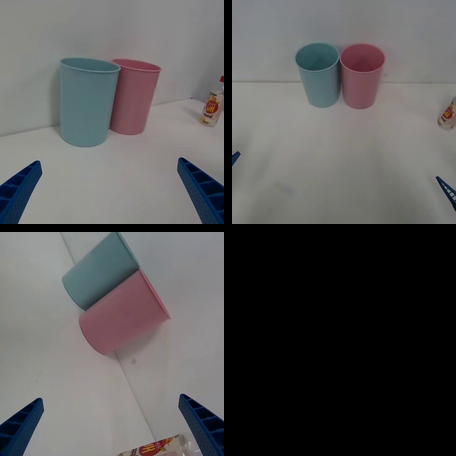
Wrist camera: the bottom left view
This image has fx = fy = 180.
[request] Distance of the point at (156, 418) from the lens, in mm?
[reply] 577 mm
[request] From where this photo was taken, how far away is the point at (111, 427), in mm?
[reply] 414 mm
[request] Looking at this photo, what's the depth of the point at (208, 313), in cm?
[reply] 54.0 cm
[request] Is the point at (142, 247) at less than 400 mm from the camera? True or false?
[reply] false
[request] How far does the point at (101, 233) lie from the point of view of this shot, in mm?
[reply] 735 mm
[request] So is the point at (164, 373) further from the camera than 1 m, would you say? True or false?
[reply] false
